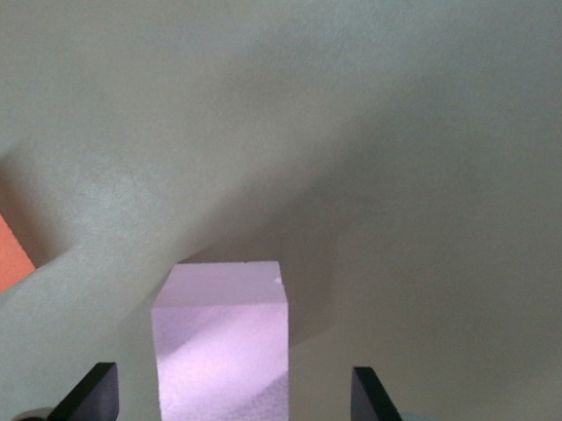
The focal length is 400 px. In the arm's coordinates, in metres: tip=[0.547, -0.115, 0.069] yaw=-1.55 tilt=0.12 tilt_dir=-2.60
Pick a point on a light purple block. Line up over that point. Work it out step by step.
Light purple block: pixel (219, 313)
Spot straight below the gripper: (235, 369)
Gap right in the image: about -0.006 m
Gap up in the image: about 0.027 m
Image right, in the arm's axes = (cos(yaw), sin(yaw)) = (cos(-1.55), sin(-1.55)) = (0.021, -1.000)
Image up, in the arm's axes = (-sin(yaw), cos(yaw)) = (1.000, 0.021)
Move = gap right * image right + gap up * image up = -0.006 * (0.021, -1.000) + 0.027 * (1.000, 0.021) = (0.027, 0.007) m
Target = tip + move = (0.547, -0.115) + (0.027, 0.007) = (0.574, -0.108) m
Length of the move = sqrt(0.027^2 + 0.007^2) = 0.028 m
Lined up before moving (within 0.02 m)? 0.028 >= 0.02, so no
